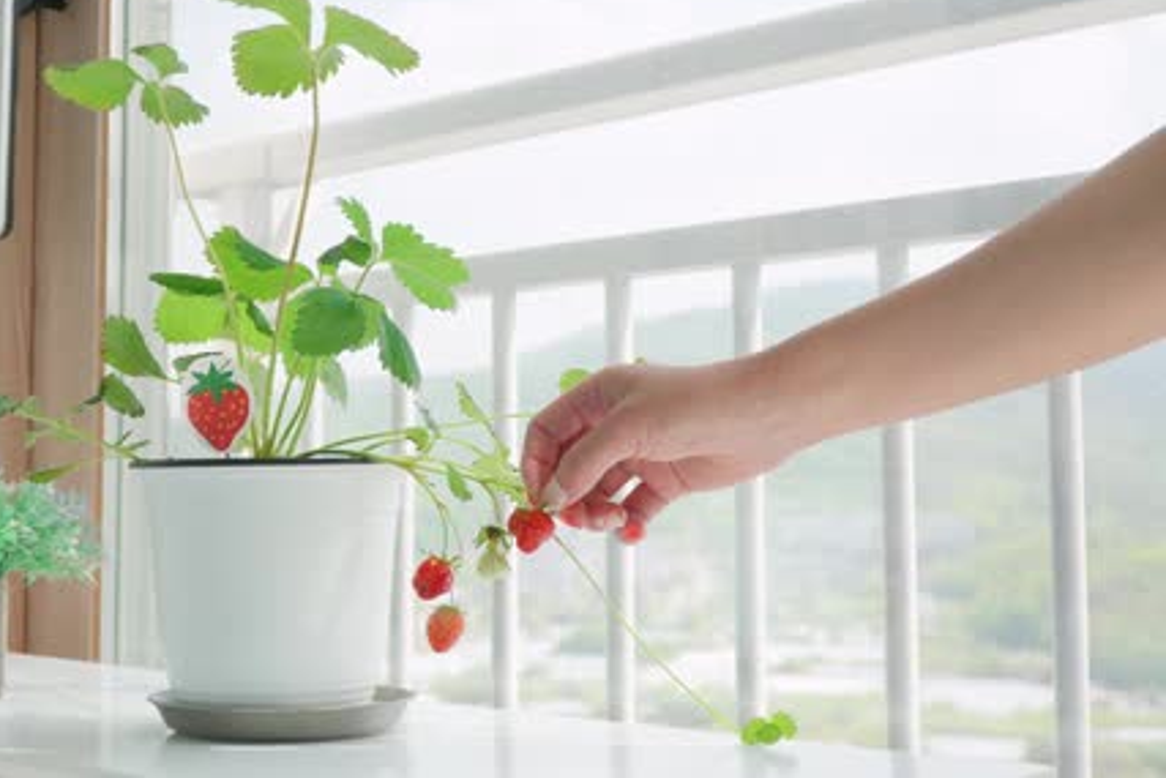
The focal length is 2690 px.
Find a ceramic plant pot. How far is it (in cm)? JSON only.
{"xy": [274, 577], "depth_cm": 144.6}
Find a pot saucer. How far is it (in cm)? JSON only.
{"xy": [282, 719], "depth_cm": 143.0}
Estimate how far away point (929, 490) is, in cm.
158.0
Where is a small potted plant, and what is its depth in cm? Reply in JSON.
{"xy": [266, 378], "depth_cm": 151.8}
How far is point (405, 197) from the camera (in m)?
1.894
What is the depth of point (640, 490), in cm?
145.3
